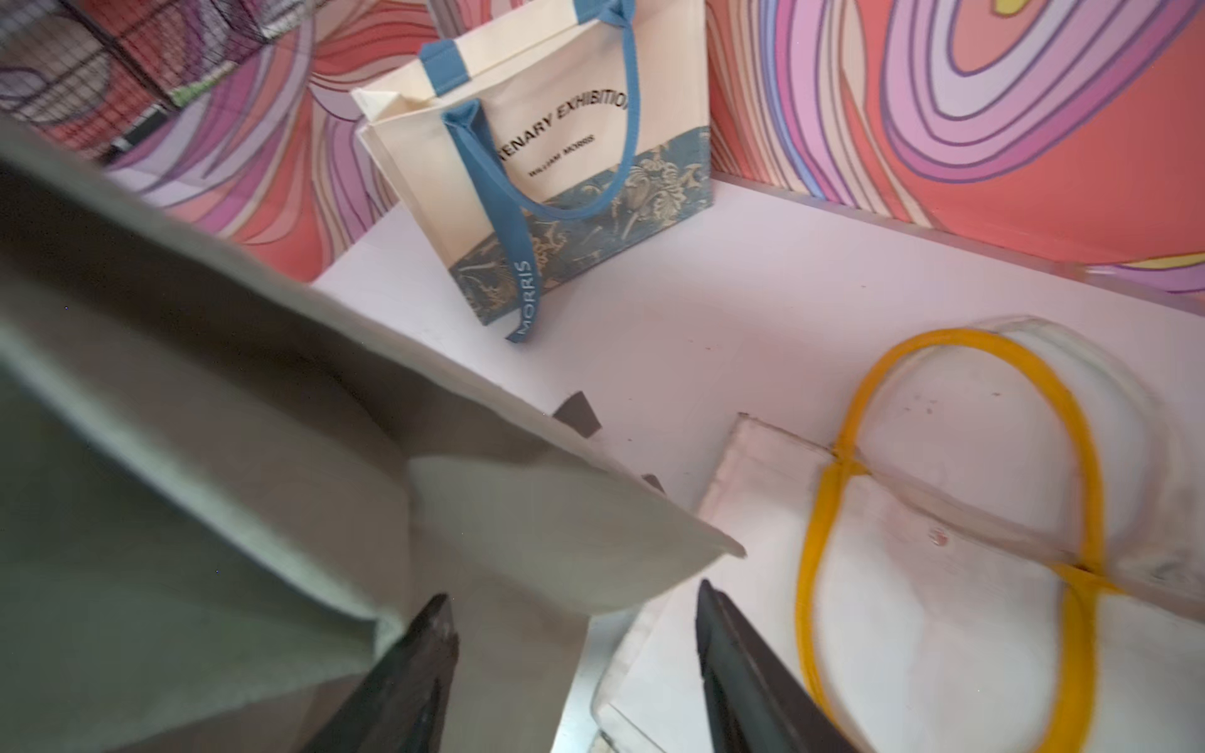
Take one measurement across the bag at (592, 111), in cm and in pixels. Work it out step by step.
True size ≈ 34.0 cm
Endpoints: (420, 226), (705, 38)
Size in the image = √((705 − 420)² + (226 − 38)²) = 341 px
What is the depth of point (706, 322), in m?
0.484
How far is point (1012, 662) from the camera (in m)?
0.259
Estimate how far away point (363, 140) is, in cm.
37.2
